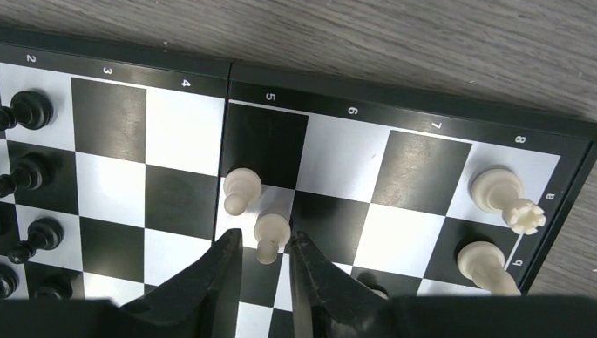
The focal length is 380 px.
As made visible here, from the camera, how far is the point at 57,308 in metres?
0.031

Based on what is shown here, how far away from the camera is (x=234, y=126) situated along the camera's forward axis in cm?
15.0

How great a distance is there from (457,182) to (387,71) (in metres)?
0.052

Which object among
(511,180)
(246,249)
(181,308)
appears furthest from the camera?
(246,249)

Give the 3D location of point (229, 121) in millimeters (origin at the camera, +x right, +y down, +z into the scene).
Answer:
(-27, -19, 149)

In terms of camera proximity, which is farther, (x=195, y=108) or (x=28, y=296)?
(x=28, y=296)

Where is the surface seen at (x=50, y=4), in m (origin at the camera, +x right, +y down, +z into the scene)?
(-0.103, -0.068, 0.152)

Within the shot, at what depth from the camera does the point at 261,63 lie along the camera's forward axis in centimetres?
15.7

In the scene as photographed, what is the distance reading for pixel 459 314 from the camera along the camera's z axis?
33 millimetres

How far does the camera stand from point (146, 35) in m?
0.155

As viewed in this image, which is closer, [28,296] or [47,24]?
[47,24]

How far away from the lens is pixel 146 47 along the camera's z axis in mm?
154

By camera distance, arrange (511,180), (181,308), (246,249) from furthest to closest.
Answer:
(246,249) → (511,180) → (181,308)

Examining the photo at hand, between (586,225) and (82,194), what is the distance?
8.93 inches

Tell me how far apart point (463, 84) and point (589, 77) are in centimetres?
4.6

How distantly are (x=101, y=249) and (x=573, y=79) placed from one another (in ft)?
0.701

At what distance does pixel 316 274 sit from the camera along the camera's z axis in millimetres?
92

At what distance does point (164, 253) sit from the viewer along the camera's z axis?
171mm

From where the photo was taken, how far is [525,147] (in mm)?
148

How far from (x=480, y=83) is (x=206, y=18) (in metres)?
0.112

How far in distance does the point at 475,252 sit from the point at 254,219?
92 millimetres

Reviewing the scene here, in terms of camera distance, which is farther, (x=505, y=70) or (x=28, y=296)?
(x=28, y=296)

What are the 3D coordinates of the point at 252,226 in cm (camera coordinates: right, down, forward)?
(-2.1, 2.6, 16.4)
